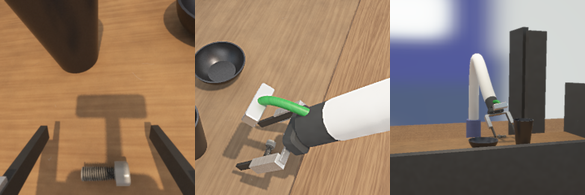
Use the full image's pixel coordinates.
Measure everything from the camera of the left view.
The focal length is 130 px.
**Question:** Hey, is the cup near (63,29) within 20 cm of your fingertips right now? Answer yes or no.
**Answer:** yes

